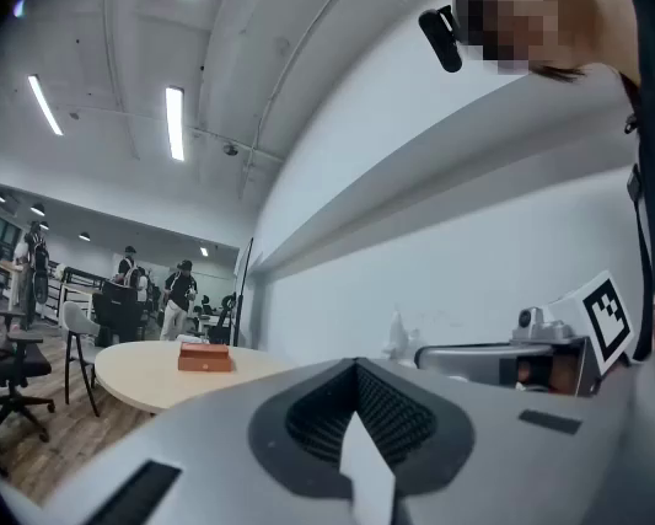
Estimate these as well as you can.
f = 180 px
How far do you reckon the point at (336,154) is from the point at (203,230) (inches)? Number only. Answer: 136.0
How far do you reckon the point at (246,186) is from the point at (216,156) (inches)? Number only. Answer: 29.6
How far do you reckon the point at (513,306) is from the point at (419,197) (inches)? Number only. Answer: 16.4
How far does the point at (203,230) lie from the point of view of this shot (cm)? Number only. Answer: 327.6
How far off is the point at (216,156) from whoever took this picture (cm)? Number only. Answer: 265.2
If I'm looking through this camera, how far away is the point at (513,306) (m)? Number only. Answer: 0.254
